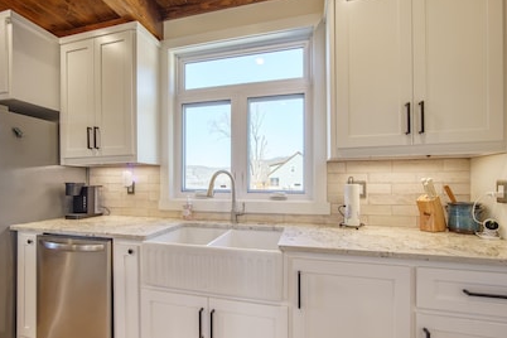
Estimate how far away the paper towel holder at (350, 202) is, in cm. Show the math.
Edge pixels: (352, 177), (351, 228)
Physical span ≈ 34.9 cm
Span in pixels = √((352 − 351)² + (228 − 177)²) = 51 px
Focal length ≈ 270 px
Depth = focal length × physical span / span in pixels = 270 × 34.9 / 51 = 184.8 cm
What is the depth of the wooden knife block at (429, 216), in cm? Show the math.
Edge pixels: (431, 196), (431, 232)
Physical span ≈ 22.1 cm
Span in pixels = 232 − 196 = 36 px
Depth = focal length × physical span / span in pixels = 270 × 22.1 / 36 = 165.8 cm
